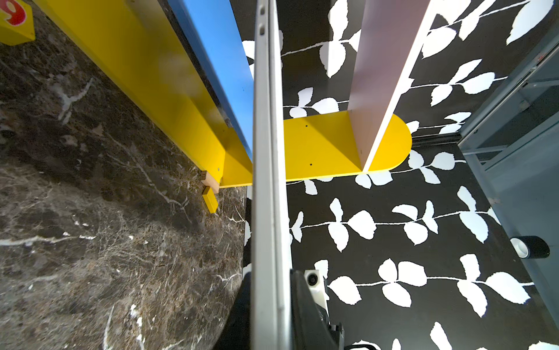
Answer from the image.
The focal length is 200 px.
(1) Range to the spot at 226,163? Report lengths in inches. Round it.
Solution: ~23 inches.
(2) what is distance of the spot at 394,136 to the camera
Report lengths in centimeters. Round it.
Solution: ~53 centimeters.
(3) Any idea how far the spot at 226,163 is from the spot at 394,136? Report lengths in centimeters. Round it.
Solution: ~48 centimeters.
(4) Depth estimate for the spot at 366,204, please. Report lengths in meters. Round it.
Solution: ~0.82 meters.
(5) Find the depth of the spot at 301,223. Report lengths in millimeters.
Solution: ~833 millimeters.
